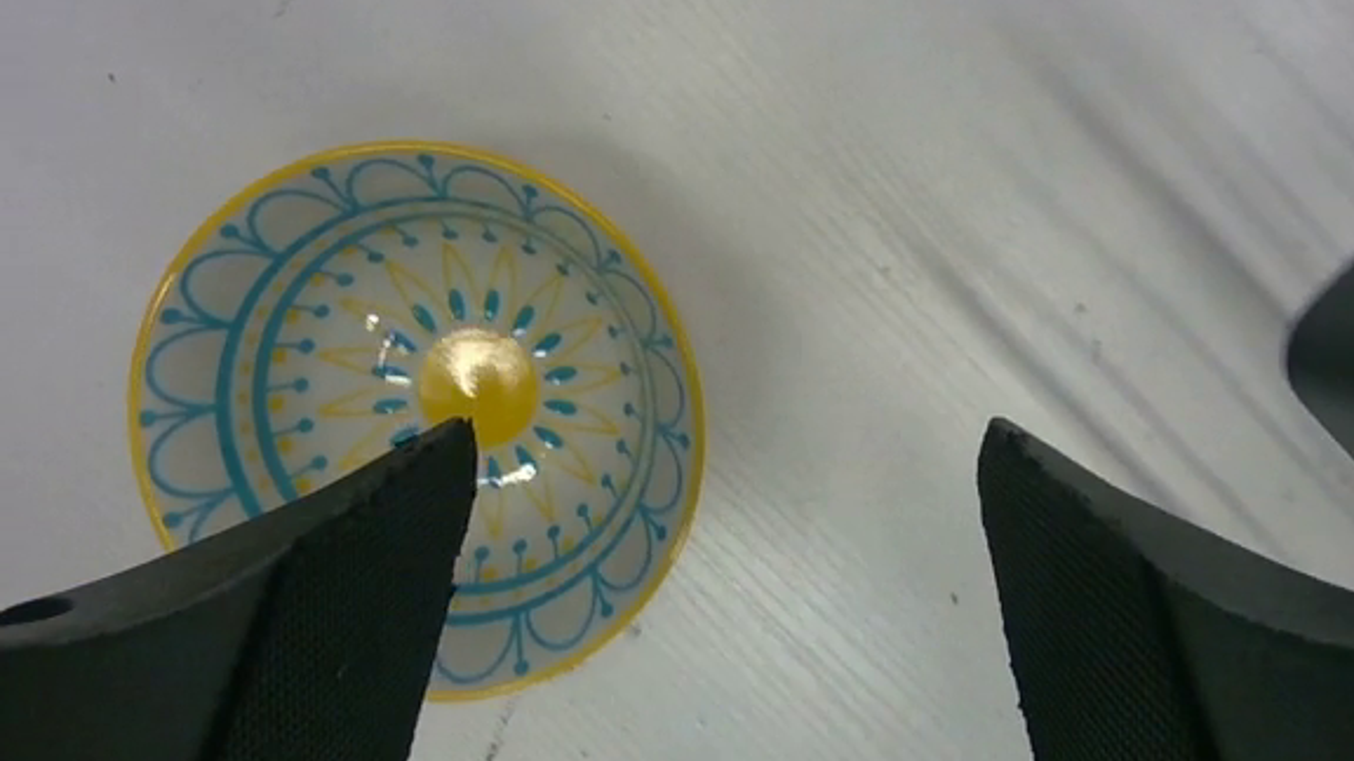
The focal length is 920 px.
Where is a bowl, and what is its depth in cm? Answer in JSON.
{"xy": [384, 292], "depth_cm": 22.4}
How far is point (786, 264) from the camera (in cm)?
24.9
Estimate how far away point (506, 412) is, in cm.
23.6
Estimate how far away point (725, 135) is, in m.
0.244
